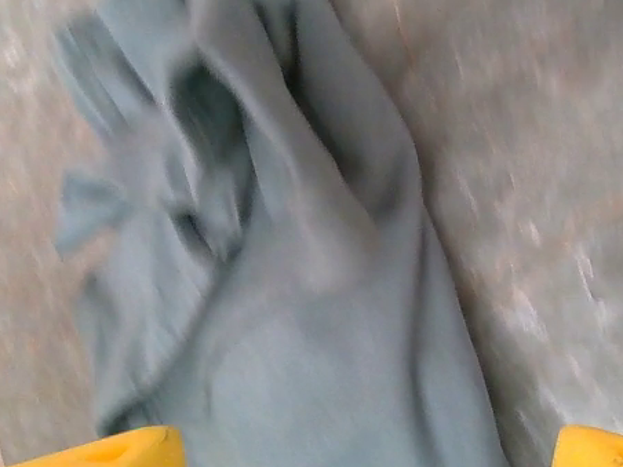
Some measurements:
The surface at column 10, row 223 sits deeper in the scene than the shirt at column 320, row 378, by 29.8 cm.
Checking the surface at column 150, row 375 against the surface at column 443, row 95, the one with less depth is the surface at column 443, row 95.
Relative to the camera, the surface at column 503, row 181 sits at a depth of 17.2 cm.
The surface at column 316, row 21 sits 19.5 cm from the camera.
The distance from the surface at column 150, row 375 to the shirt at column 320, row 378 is 9.5 cm.
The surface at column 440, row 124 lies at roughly 18.7 cm from the camera.
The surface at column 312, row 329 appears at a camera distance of 19.7 cm.
